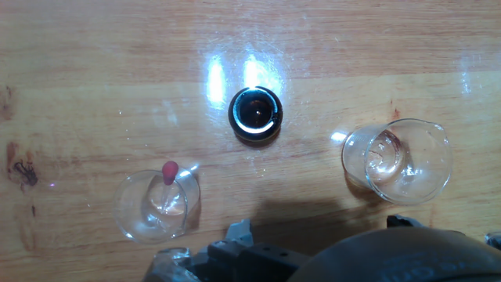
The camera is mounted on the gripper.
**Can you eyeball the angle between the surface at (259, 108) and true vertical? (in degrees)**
76

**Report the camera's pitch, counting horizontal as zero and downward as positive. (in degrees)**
88

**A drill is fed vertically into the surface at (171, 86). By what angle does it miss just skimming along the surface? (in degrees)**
90

